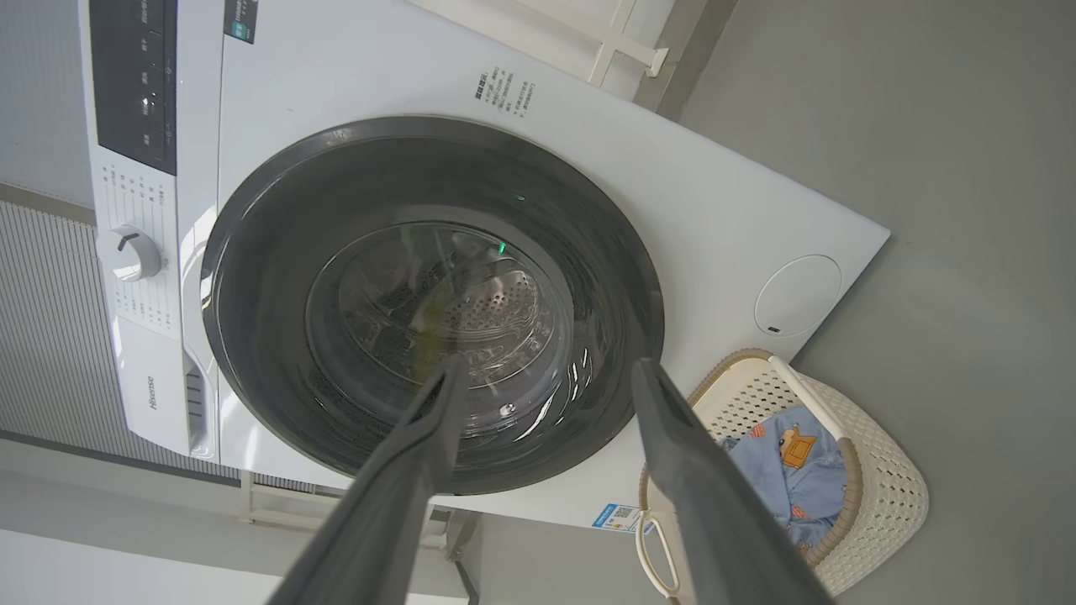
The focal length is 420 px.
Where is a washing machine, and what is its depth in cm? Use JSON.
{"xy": [387, 200], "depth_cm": 37.0}
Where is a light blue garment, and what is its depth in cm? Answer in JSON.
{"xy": [809, 488], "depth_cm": 41.0}
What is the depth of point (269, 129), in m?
0.343
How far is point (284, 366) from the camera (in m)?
0.447
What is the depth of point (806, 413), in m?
0.454
